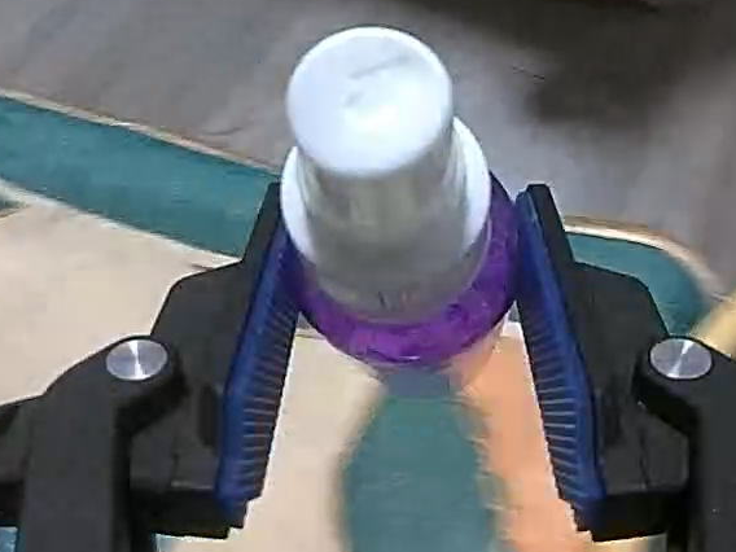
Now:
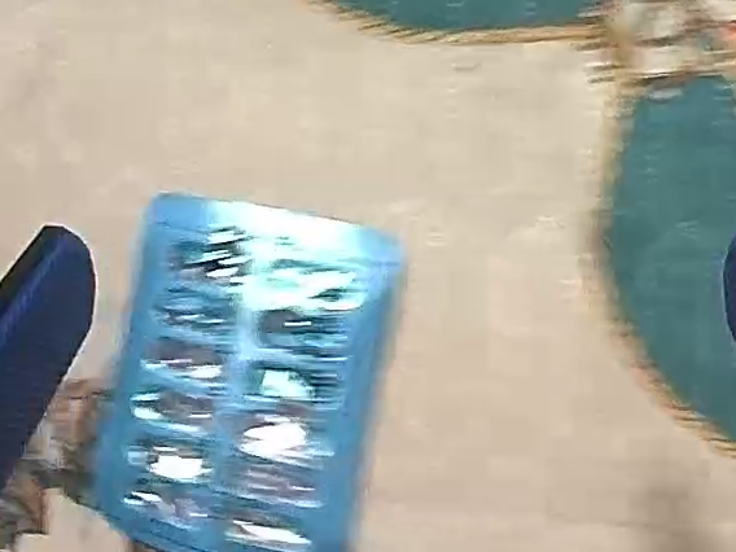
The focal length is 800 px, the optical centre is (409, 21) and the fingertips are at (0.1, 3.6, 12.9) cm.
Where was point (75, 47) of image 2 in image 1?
[64, 285]
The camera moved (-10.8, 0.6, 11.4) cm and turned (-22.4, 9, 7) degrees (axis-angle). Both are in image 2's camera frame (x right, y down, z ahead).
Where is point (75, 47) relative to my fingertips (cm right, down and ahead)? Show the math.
Match in image 1: (64, 285)
Lens distortion: too large to triangulate
Estimated depth ≈ 22.2 cm
Right of the camera ≈ -9.9 cm
Down from the camera ≈ 0.8 cm
Offset = (right, down, depth) − fingertips = (-9.9, 0.8, 22.2) − (0.1, 3.6, 12.9) = (-10.0, -2.8, 9.3) cm
If I closed now, would that point be between the fingertips? no
